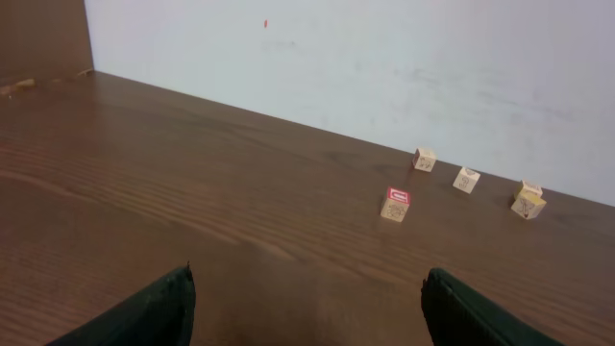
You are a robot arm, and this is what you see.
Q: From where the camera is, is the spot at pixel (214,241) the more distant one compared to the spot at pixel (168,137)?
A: No
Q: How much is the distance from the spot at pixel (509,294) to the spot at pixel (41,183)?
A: About 53.5 cm, straight-line.
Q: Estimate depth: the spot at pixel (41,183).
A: That's 34.4 cm.
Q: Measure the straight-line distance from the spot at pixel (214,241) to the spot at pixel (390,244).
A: Roughly 20.3 cm.
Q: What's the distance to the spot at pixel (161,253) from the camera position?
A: The depth is 29.8 cm.
